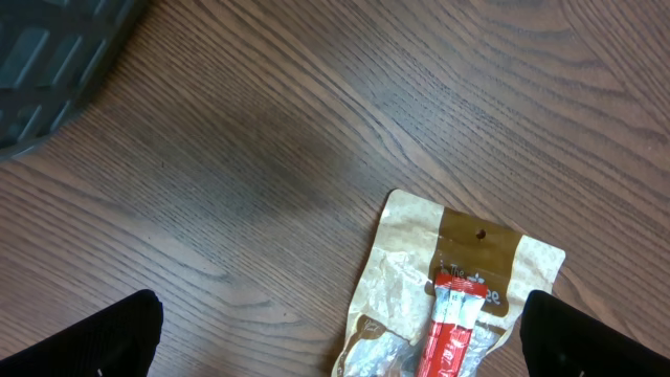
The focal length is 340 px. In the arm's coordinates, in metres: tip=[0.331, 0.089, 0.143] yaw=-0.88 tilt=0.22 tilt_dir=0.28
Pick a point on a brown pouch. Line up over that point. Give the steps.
Brown pouch: pixel (431, 239)
Spot straight below the gripper: (315, 184)
Error right in the image ≈ 0.085 m
Error up in the image ≈ -0.040 m
Image right, in the arm's axes = (cos(yaw), sin(yaw)) = (cos(-0.88), sin(-0.88)) = (0.637, -0.771)
Image up, in the arm's axes = (-sin(yaw), cos(yaw)) = (0.771, 0.637)
Move = error right · image right + error up · image up = 0.085 · (0.637, -0.771) + (-0.040) · (0.771, 0.637) = (0.023, -0.091) m
Goal = tip + move = (0.331, 0.089) + (0.023, -0.091) = (0.354, -0.002) m
Length of the move = √(0.023² + (-0.091)²) = 0.094 m
Lined up before moving (within 0.02 m)? 0.094 ≥ 0.02, so no
